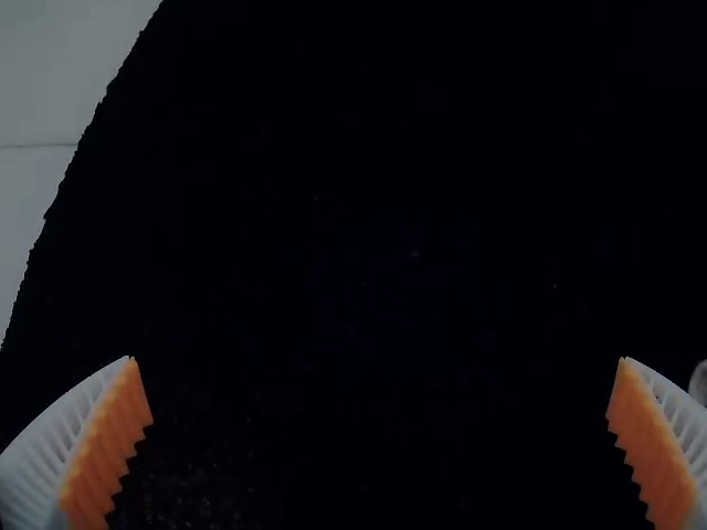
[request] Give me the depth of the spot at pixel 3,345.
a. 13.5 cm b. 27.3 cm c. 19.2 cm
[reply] c
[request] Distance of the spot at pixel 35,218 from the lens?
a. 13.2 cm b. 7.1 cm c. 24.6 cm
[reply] c
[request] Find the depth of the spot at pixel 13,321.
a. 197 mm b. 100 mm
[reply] a
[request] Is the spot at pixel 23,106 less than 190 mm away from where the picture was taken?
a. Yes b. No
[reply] b
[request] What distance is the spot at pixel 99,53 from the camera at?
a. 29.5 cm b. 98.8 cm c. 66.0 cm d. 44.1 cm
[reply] a
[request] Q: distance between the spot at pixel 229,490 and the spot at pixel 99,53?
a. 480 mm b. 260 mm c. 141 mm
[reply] b
